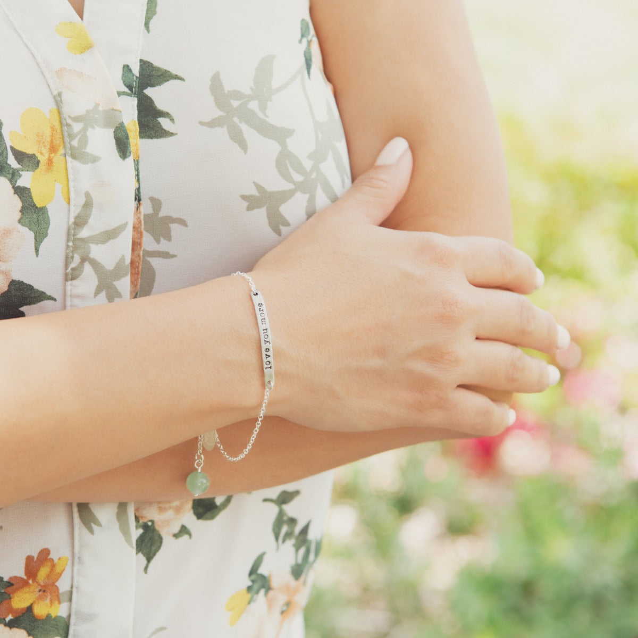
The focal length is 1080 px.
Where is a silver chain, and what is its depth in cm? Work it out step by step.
Position in the image: (264, 402)
Edges: (239, 460), (251, 278)
Apparent size = sqrt((251 - 239)^2 + (460 - 278)^2) = 182 px
Actual size: about 7.0 cm
Distance = focal length * actual size / apparent size = 1080 * 7.0 / 182 = 41.5 cm
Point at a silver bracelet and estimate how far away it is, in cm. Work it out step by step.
Position in the image: (211, 437)
Edges: (198, 495), (262, 297)
Apparent size = sqrt((262 - 198)^2 + (495 - 297)^2) = 208 px
Actual size: about 7.7 cm
Distance = focal length * actual size / apparent size = 1080 * 7.7 / 208 = 40.0 cm
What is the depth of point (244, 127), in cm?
42.7
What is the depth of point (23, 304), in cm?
39.7
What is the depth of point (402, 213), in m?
0.469
